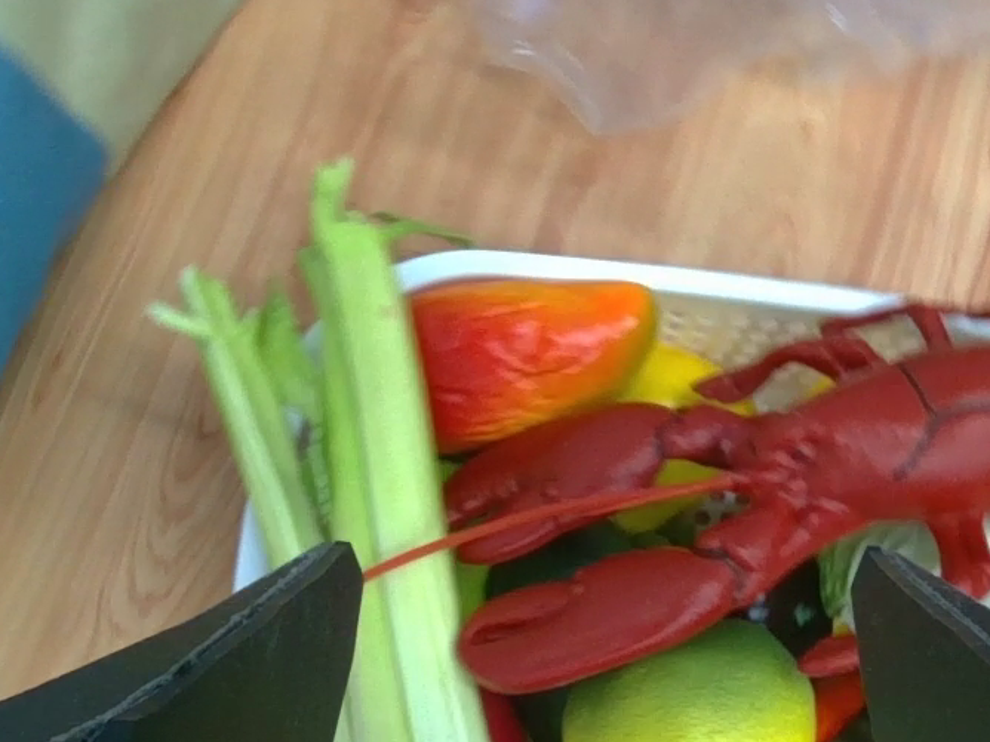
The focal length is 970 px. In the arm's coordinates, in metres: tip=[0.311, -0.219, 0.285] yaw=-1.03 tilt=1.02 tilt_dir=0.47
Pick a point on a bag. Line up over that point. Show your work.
Bag: pixel (635, 5)
Spot straight below the gripper: (561, 587)
Gap right in the image ≈ 0.038 m
Gap up in the image ≈ 0.275 m
Image right, in the arm's axes = (cos(yaw), sin(yaw)) = (cos(-1.03), sin(-1.03)) = (0.515, -0.857)
Image up, in the arm's axes = (-sin(yaw), cos(yaw)) = (0.857, 0.515)
Move = gap right × image right + gap up × image up = 0.038 × (0.515, -0.857) + 0.275 × (0.857, 0.515) = (0.255, 0.109) m
Goal = tip + move = (0.311, -0.219) + (0.255, 0.109) = (0.566, -0.110) m
Distance to move = √(0.255² + 0.109²) = 0.277 m
Lined up before the move (within 0.02 m)? 0.277 ≥ 0.02, so no
